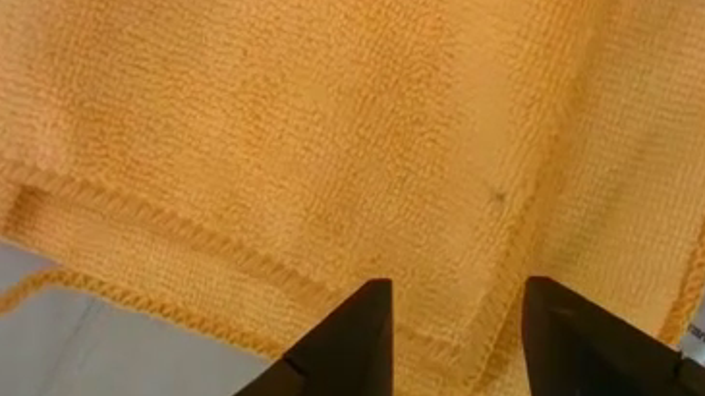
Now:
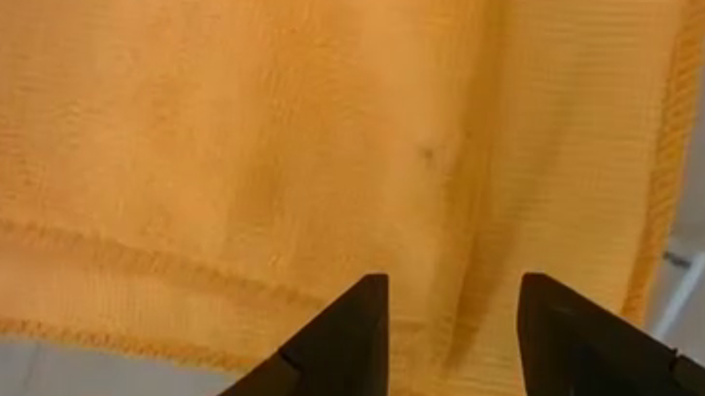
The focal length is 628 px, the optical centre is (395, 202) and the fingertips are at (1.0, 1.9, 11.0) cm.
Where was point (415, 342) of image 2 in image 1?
[453, 364]
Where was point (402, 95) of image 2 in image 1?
[483, 139]
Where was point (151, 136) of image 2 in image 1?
[243, 130]
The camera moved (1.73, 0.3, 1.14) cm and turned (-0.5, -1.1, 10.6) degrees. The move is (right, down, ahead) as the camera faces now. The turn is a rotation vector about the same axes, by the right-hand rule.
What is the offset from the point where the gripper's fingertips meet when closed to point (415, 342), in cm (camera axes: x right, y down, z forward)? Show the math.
Same point in image 1: (453, 364)
Lens distortion: small
Corrected for the turn = (453, 364) rotated by (0.5, 1.1, -10.6) degrees = (493, 344)
Parallax in x = 493 - 415 = 78 px
Pixels from centre = 493 - 395 = 98 px
Depth = (focal length * move right - pixels from centre * move ahead) / parallax = (628 * 1.73 - 98 * 1.14) / 78 = (1086.44 - 111.72) / 78 = 974.72 / 78 = 12.5 cm
Right of the camera = (x - centre x) * depth / focal length = (415 - 395) * 12.5 / 628 = 0.4 cm
Down from the camera = (y - centre y) * depth / focal length = (342 - 202) * 12.5 / 628 = 2.8 cm
From the fingertips = (right, down, depth) - fingertips = (0.4, 2.8, 12.5) - (1.0, 1.9, 11.0) = (-0.6, 0.9, 1.5) cm
Would closing now pinch that exact spot? maybe
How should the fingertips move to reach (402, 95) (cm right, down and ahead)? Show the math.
Same point in image 1: (483, 139)
Lens distortion: small
Corrected for the turn = (483, 139) rotated by (0.5, 1.1, -10.6) degrees = (482, 117)
Parallax in x = 482 - 402 = 80 px
Pixels from centre = 482 - 395 = 87 px
Depth = (focal length * move right - pixels from centre * move ahead) / parallax = (628 * 1.73 - 87 * 1.14) / 80 = (1086.44 - 99.18) / 80 = 987.26 / 80 = 12.3 cm
Right of the camera = (x - centre x) * depth / focal length = (402 - 395) * 12.3 / 628 = 0.1 cm
Down from the camera = (y - centre y) * depth / focal length = (95 - 202) * 12.3 / 628 = -2.1 cm
From the fingertips = (right, down, depth) - fingertips = (0.1, -2.1, 12.3) - (1.0, 1.9, 11.0) = (-0.9, -4.0, 1.3) cm
Would closing now pinch that exact spot? no
